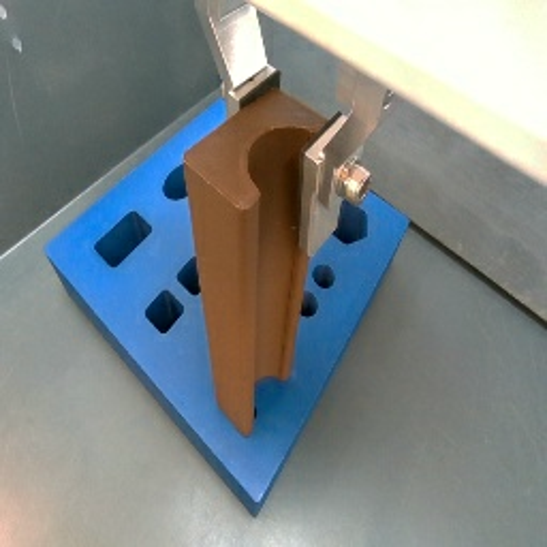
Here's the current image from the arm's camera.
### What is the depth value of the spot at (112, 214), in centimetres? Return JSON.
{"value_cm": 29.2}

### The spot at (389, 257) vs the spot at (223, 413): is the first one nearer the camera? Return JSON.
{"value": false}

### Quick one: depth of the spot at (251, 270), in centimetres? Return JSON.
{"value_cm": 12.3}

